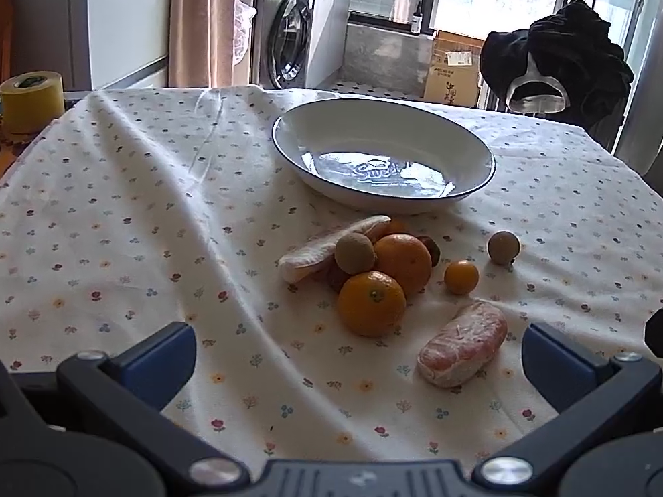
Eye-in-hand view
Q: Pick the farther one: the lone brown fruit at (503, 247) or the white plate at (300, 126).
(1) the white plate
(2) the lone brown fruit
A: 1
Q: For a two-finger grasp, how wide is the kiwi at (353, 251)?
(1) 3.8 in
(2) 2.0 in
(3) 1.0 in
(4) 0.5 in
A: 3
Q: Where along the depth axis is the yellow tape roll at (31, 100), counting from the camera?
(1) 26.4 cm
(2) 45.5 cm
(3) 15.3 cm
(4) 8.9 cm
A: 2
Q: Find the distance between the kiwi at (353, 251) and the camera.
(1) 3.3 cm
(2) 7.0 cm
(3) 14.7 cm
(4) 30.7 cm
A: 4
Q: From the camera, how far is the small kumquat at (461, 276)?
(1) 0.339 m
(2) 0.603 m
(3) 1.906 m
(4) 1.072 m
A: 1
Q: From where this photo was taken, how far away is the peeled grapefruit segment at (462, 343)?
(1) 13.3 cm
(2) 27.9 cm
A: 2
